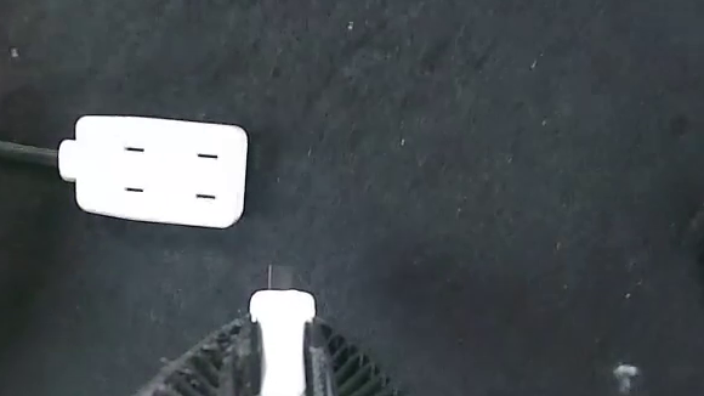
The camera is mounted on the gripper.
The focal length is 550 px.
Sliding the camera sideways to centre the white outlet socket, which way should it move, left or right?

left

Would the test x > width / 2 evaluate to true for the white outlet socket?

no

